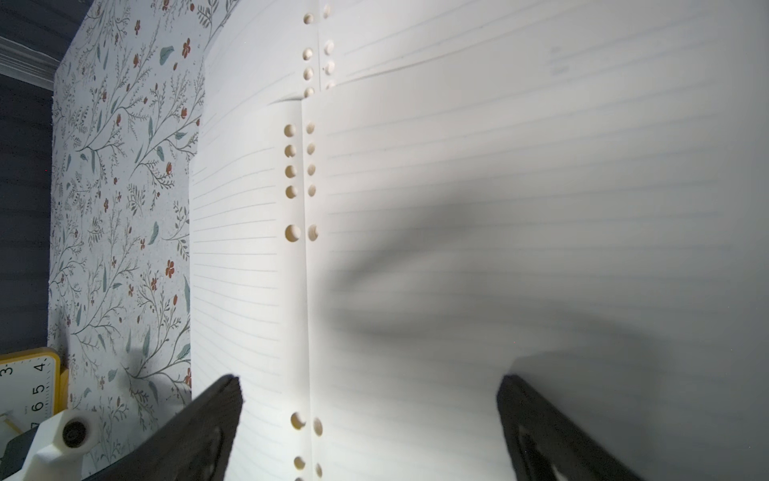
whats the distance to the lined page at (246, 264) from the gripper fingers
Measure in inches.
4.0in
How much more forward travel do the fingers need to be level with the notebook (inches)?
1.4in
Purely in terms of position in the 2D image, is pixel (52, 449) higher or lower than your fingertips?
lower
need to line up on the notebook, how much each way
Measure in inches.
right 1.6in; up 2.2in
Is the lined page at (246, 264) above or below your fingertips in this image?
above
